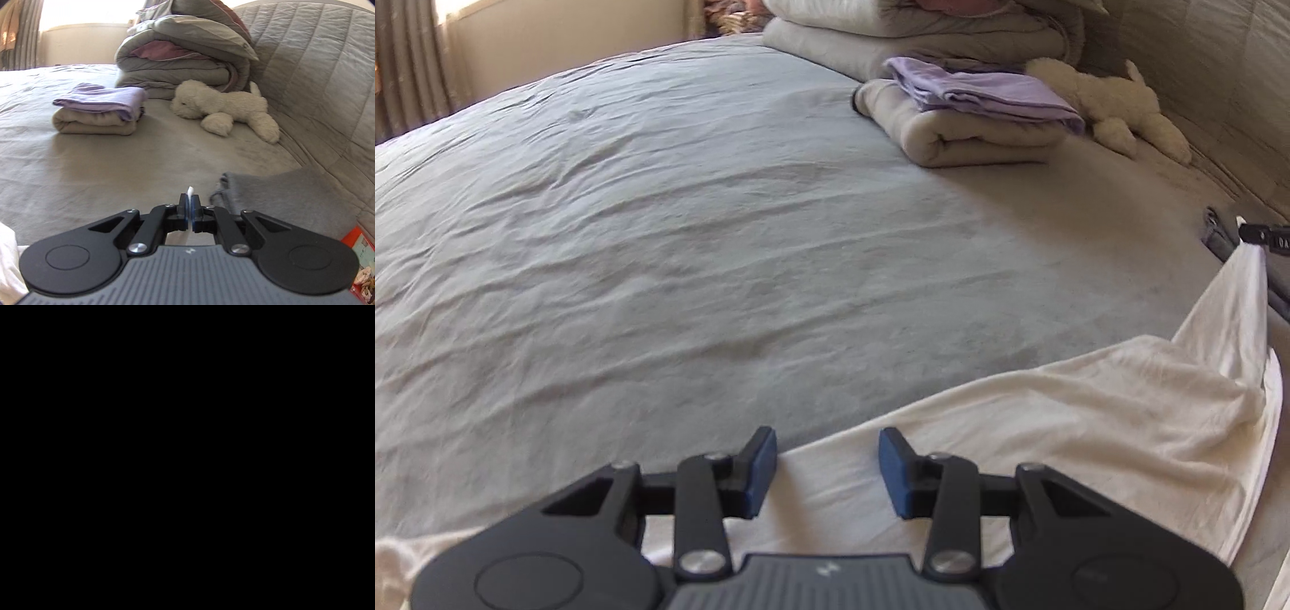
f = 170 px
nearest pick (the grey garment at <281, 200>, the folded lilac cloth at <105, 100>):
the grey garment
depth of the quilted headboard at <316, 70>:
40cm
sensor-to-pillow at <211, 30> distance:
44cm
